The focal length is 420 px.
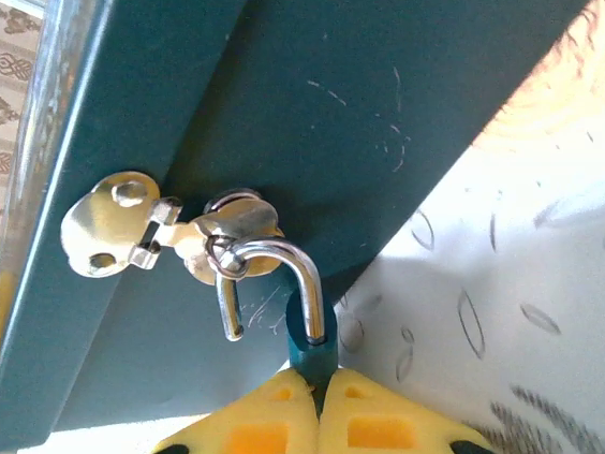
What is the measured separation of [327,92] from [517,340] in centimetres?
5.7

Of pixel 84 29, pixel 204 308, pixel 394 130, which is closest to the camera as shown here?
pixel 84 29

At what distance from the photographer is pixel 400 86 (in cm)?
7.6

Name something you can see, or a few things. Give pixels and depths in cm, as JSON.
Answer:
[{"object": "padlock", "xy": [311, 349], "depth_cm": 8.8}, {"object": "hasp", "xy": [128, 230], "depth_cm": 7.2}]

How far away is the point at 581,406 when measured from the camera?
67 mm

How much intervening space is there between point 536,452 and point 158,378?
9.5 centimetres

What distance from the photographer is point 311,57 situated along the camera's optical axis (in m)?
0.067

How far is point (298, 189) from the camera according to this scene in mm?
84

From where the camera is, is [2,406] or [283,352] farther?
[283,352]

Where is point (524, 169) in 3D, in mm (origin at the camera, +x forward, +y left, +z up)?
(81, -44, 11)

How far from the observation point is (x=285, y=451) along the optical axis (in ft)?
0.204

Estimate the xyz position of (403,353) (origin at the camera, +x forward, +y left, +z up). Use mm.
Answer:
(96, -24, -29)

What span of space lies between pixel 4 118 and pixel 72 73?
27.45 inches

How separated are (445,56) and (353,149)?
0.077 ft

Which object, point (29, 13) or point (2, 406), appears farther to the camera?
point (29, 13)

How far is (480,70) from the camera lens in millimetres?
79

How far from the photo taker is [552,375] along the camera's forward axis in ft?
0.232

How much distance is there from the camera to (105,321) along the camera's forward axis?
0.308 feet
